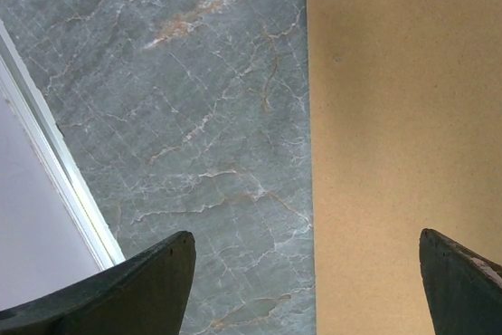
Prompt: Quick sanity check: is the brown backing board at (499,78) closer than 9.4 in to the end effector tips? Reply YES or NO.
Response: YES

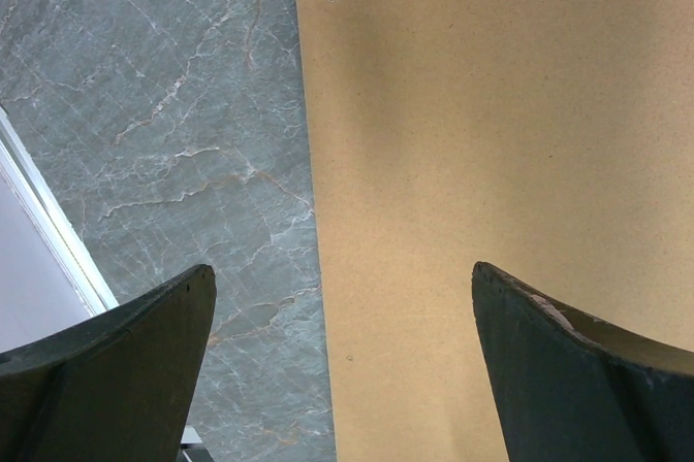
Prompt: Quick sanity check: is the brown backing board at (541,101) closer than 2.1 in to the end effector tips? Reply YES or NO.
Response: NO

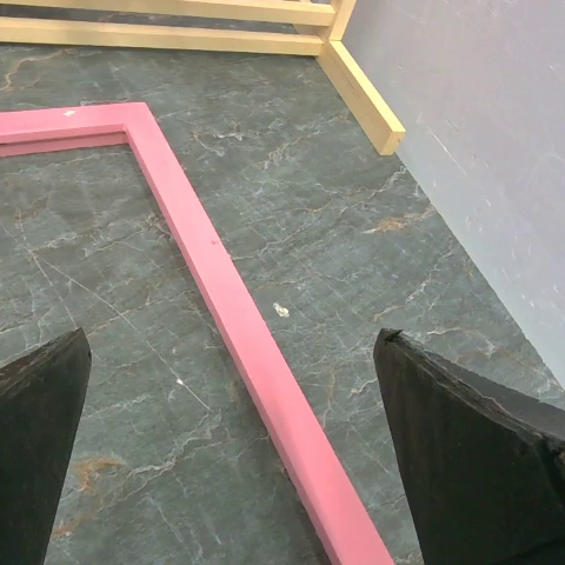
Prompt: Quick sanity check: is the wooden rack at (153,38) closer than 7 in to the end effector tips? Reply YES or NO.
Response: NO

